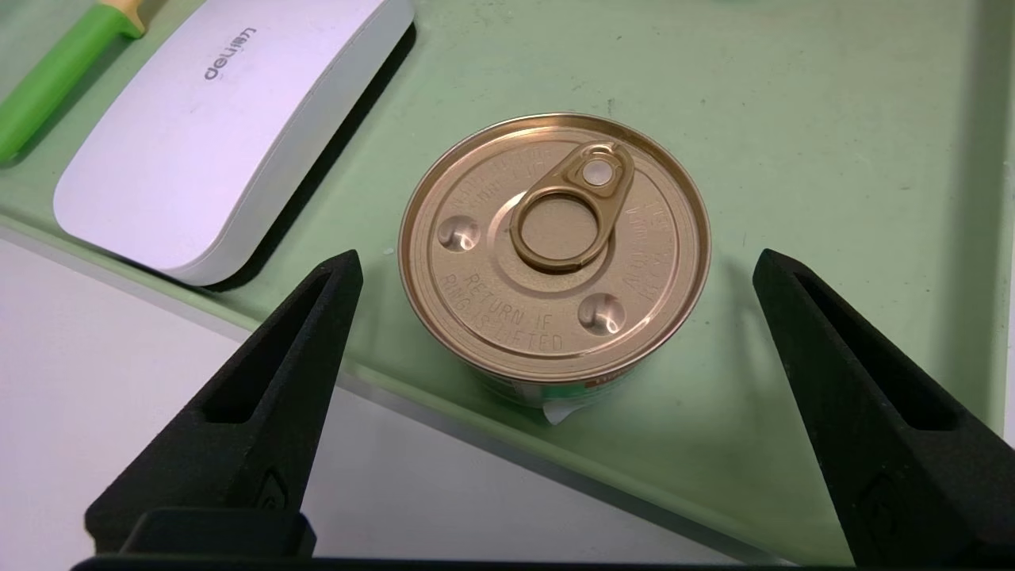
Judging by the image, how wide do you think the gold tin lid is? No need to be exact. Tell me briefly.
64 millimeters wide.
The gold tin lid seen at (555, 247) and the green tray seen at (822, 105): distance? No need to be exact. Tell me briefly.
Straight line: 118 millimeters.
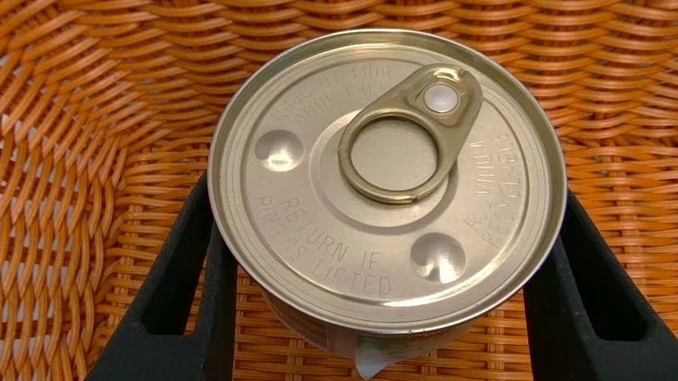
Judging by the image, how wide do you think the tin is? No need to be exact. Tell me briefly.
65 millimeters wide.
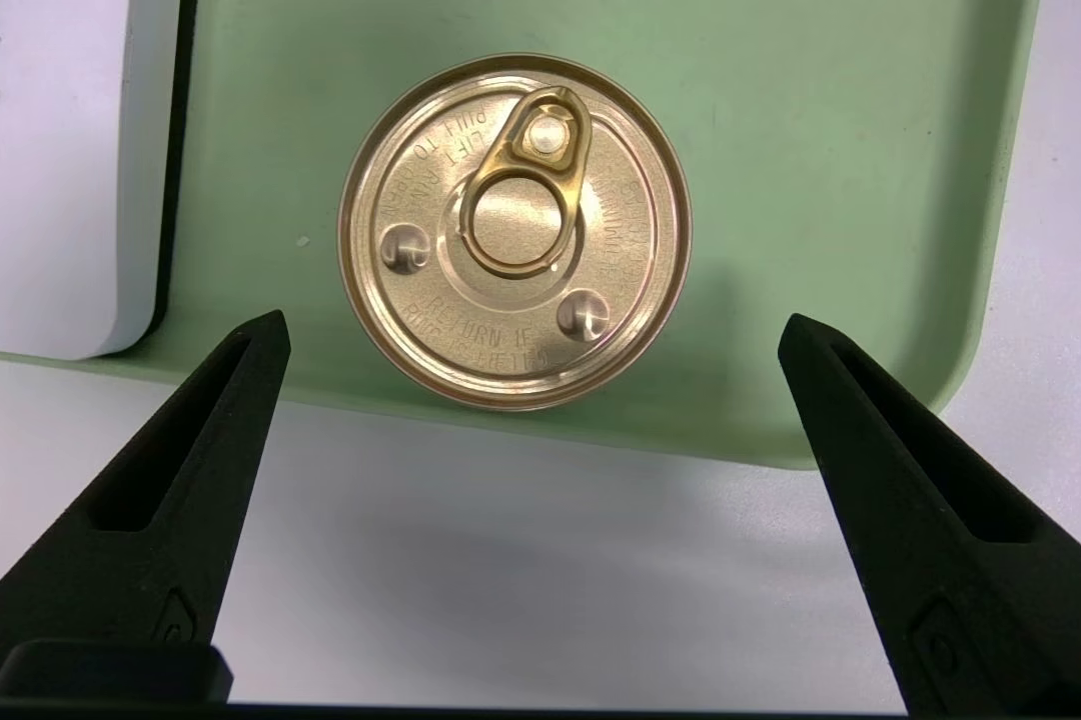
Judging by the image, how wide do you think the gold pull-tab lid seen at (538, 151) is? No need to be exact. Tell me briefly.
19 millimeters wide.
